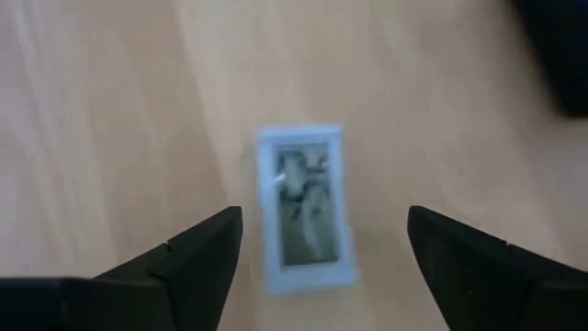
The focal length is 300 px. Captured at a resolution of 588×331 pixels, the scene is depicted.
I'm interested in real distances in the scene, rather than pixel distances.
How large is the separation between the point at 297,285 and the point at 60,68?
14.8 centimetres

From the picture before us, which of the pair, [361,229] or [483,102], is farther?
[483,102]

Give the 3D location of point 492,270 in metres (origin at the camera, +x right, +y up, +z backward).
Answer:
(0.045, -0.023, -0.067)

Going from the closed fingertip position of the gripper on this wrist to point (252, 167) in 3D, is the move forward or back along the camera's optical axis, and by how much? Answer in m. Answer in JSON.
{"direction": "forward", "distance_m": 0.031}

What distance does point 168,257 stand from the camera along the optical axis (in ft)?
0.218

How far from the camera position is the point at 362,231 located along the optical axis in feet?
0.457

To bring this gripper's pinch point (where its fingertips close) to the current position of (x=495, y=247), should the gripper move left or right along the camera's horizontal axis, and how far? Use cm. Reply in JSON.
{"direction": "right", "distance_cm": 3.8}

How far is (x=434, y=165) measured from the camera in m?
0.150

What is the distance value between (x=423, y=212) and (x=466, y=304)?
0.031 metres

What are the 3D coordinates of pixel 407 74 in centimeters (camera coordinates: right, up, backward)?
(6.0, 4.9, -15.9)

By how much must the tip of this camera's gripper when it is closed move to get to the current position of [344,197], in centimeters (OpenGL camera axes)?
(1.3, 0.4, -3.2)

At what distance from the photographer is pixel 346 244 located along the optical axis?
12.5 centimetres

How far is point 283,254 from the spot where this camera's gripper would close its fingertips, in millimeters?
25

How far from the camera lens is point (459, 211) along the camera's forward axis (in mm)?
146

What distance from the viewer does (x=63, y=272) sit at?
12.2 centimetres

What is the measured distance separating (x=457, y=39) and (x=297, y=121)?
0.347 feet

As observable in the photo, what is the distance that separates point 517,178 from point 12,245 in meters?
0.237

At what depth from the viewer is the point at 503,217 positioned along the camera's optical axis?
0.486 feet

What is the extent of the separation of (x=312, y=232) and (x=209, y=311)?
0.181 feet

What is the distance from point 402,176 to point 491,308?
85mm

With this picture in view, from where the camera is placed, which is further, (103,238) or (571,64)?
(571,64)

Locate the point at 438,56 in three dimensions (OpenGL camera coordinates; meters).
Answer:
(0.079, 0.061, -0.163)

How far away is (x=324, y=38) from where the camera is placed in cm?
15.8

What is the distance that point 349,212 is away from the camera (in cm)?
14.0
